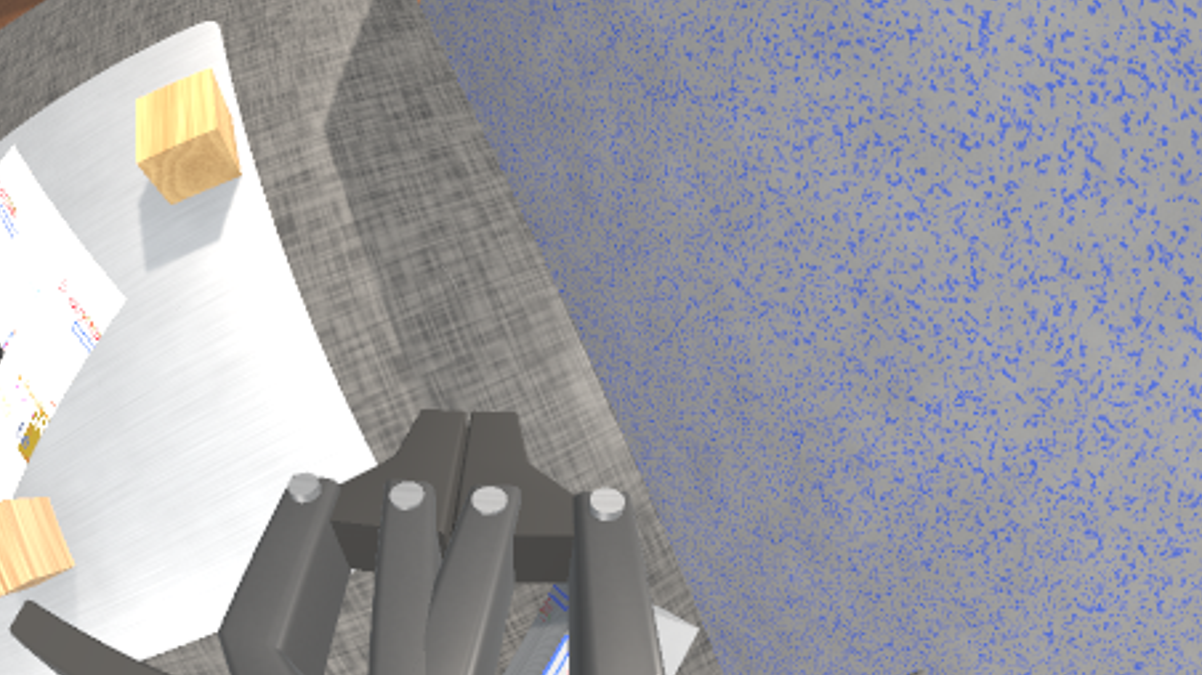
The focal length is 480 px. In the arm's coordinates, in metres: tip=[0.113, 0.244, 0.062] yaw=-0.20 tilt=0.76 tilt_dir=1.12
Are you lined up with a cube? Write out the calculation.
Cube: at (35, 535)
Spot straight below the gripper: (432, 441)
Gap right in the image ≈ -0.225 m
Gap up in the image ≈ -0.078 m
Image right, in the arm's axes = (cos(yaw), sin(yaw)) = (cos(-0.20), sin(-0.20)) = (0.980, -0.199)
Image up, in the arm's axes = (-sin(yaw), cos(yaw)) = (0.199, 0.980)
Move = gap right × image right + gap up × image up = -0.225 × (0.980, -0.199) + (-0.078) × (0.199, 0.980) = (-0.236, -0.032) m
Goal = tip + move = (0.113, 0.244) + (-0.236, -0.032) = (-0.123, 0.212) m
Length of the move = √((-0.236)² + (-0.032)²) = 0.238 m
Lined up (within 0.02 m)? 0.238 ≥ 0.02, so no
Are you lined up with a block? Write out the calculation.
Block: at (187, 136)
Spot straight below the gripper: (432, 441)
Gap right in the image ≈ -0.145 m
Gap up in the image ≈ 0.136 m
Image right, in the arm's axes = (cos(yaw), sin(yaw)) = (cos(-0.20), sin(-0.20)) = (0.980, -0.199)
Image up, in the arm's axes = (-sin(yaw), cos(yaw)) = (0.199, 0.980)
Move = gap right × image right + gap up × image up = -0.145 × (0.980, -0.199) + 0.136 × (0.199, 0.980) = (-0.115, 0.162) m
Goal = tip + move = (0.113, 0.244) + (-0.115, 0.162) = (-0.002, 0.406) m
Length of the move = √((-0.115)² + 0.162²) = 0.199 m
Lined up (within 0.02 m)? 0.199 ≥ 0.02, so no
